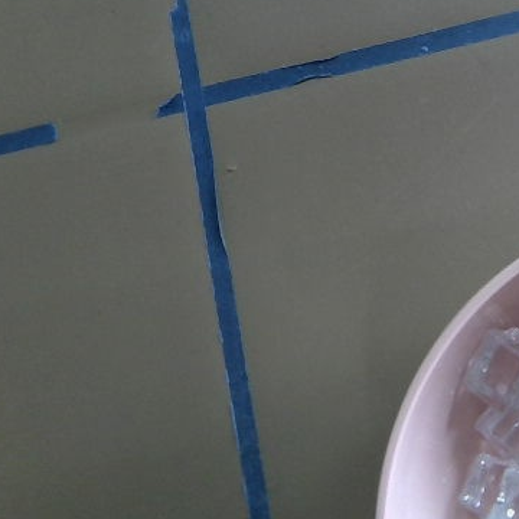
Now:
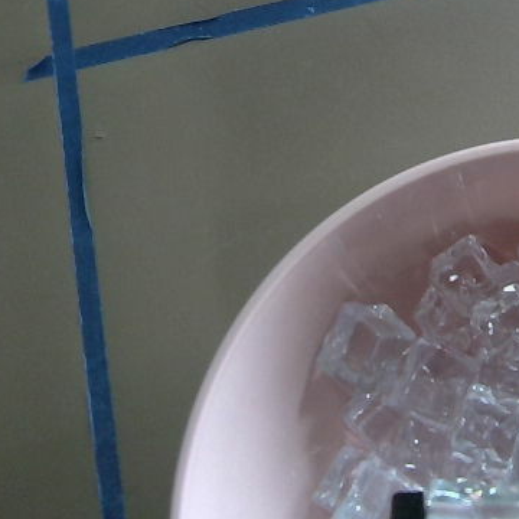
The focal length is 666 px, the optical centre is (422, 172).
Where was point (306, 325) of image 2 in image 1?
[462, 353]
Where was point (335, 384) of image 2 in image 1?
[477, 399]
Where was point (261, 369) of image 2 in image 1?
[433, 395]
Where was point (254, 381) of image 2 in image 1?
[427, 406]
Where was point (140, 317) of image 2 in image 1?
[276, 335]
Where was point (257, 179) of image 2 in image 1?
[380, 207]
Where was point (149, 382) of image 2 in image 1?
[287, 394]
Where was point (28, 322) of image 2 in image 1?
[172, 339]
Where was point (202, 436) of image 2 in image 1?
[396, 457]
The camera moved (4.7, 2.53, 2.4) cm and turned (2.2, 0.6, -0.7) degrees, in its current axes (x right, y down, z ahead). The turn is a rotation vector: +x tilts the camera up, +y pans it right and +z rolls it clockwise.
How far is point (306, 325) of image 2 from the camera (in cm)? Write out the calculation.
Same point in image 1: (462, 353)
Lens distortion: small
With the camera's turn undone = (462, 353) rotated by (-2.2, -0.6, 0.7) degrees = (453, 381)
Parallax in x = 453 - 306 = 147 px
Pixels from centre = 453 - 422 = 31 px
Depth = (focal length · move right - pixels from centre · move ahead) / parallax = (666 · 4.7 - 31 · 2.4) / 147 = (3130.2 - 74.4) / 147 = 3055.8 / 147 = 20.8 cm
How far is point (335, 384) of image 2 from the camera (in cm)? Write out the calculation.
Same point in image 1: (477, 399)
Lens distortion: small
With the camera's turn undone = (477, 399) rotated by (-2.2, -0.6, 0.7) degrees = (468, 428)
Parallax in x = 468 - 335 = 133 px
Pixels from centre = 468 - 422 = 46 px
Depth = (focal length · move right - pixels from centre · move ahead) / parallax = (666 · 4.7 - 46 · 2.4) / 133 = (3130.2 - 110.4) / 133 = 3019.8 / 133 = 22.7 cm
